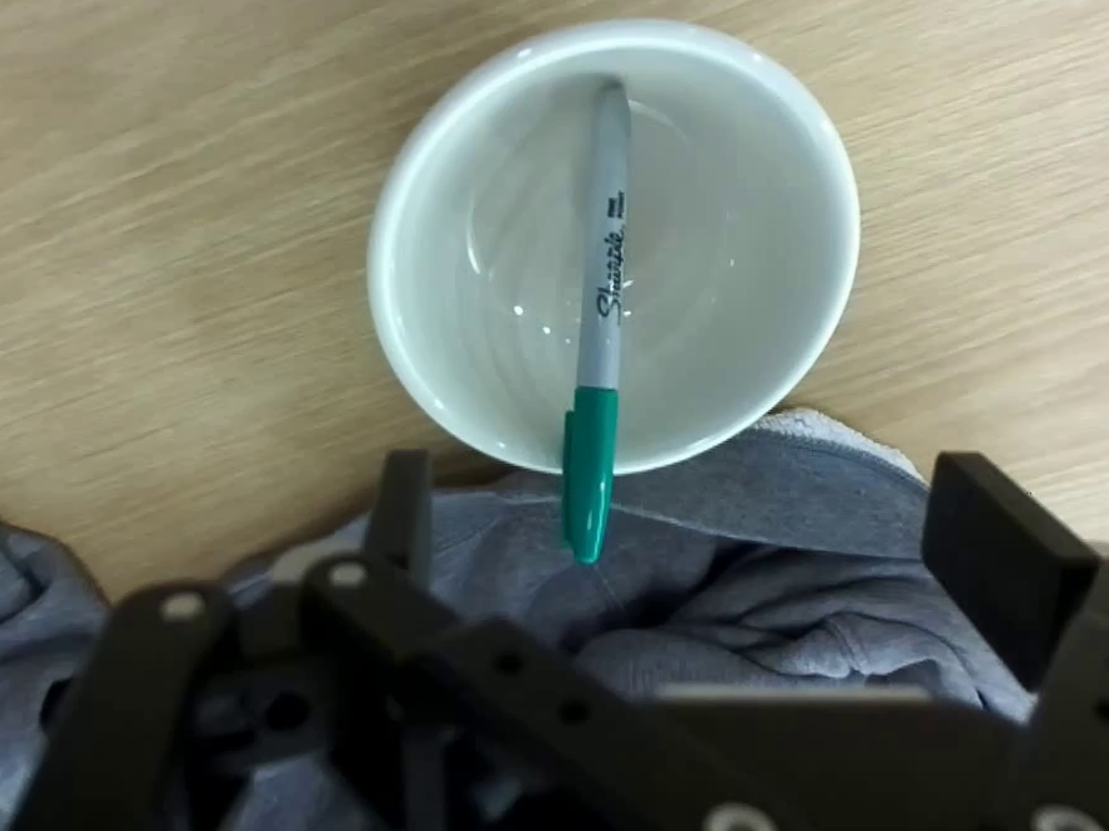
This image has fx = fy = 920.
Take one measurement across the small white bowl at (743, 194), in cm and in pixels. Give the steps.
Actual size: about 13.4 cm
Edges: (370, 247), (856, 247)
Size in the image = 856 - 370 = 486 px
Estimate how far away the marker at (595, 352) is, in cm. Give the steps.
Actual size: about 13.6 cm
Edges: (579, 561), (617, 83)
Size in the image = sqrt((617 - 579)^2 + (561 - 83)^2) = 480 px
Depth = focal length * actual size / size in the image = 920 * 13.6 / 480 = 26.1 cm
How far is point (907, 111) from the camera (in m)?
0.292
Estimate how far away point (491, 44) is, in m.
0.272
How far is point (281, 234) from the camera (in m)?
0.296
